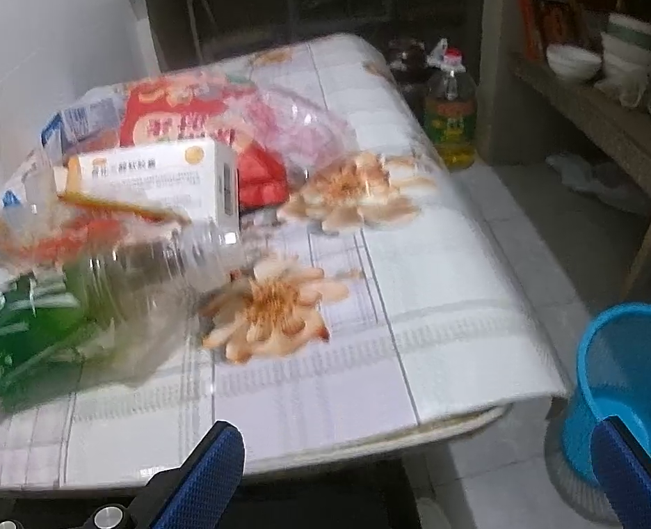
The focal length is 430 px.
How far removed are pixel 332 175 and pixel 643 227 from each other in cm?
99.2

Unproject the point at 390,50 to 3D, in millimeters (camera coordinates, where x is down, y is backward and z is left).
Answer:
(-679, -1224, -172)

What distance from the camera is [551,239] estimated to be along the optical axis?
91.8 centimetres

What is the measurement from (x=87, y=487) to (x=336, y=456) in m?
0.141

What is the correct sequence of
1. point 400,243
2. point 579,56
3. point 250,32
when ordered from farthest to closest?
point 250,32, point 579,56, point 400,243

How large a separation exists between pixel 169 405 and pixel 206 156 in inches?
6.52

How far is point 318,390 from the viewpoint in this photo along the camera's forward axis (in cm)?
20.5

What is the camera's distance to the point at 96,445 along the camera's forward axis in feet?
0.656

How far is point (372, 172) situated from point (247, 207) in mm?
103

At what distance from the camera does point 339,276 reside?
10.20 inches

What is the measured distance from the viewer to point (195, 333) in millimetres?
247

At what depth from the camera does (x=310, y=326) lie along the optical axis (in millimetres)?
236

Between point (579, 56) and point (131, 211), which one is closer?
point (131, 211)

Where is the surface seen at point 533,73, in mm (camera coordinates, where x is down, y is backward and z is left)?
(-473, -861, -466)

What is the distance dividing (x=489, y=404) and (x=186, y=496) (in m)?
0.149

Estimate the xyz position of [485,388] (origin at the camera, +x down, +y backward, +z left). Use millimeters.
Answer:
(58, -186, -75)

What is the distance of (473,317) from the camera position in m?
0.219

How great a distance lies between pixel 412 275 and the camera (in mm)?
249

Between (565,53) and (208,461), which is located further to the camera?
(565,53)

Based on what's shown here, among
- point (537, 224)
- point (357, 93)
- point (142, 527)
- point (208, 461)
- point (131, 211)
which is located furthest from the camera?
point (537, 224)

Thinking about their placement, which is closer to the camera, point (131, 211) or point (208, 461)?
point (208, 461)

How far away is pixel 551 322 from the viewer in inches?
29.55

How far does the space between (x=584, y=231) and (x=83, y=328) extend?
3.478 ft
